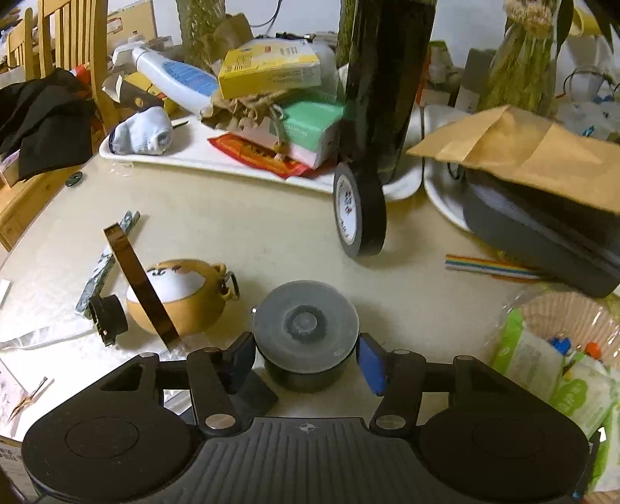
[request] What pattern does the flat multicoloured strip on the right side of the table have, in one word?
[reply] Striped
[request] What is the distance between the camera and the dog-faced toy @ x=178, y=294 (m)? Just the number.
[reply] 0.155
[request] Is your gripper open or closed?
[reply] Partly open, around an object
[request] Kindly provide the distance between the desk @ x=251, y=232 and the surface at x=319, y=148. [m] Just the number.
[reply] 0.101
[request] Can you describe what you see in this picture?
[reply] A cluttered table with a round grey lidded object between the gripper's fingers, a yellow item with a cartoon face, a roll of black tape, and trays of packages and other items around the edges.
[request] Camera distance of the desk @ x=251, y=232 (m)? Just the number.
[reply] 0.247
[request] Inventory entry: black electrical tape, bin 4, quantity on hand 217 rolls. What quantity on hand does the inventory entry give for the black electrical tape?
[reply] 217 rolls
